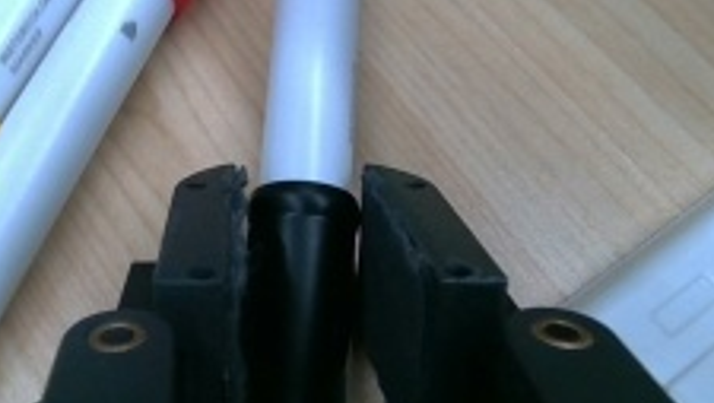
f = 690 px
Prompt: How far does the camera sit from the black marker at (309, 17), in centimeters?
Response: 9.6 centimeters

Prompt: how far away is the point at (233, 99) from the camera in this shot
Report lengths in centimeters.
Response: 12.2 centimeters

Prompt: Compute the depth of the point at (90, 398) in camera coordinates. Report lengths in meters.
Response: 0.056 meters

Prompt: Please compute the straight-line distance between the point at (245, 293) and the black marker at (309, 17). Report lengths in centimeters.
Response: 4.0 centimeters

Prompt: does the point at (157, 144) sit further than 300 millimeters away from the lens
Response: no

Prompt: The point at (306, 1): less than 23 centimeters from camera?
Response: yes

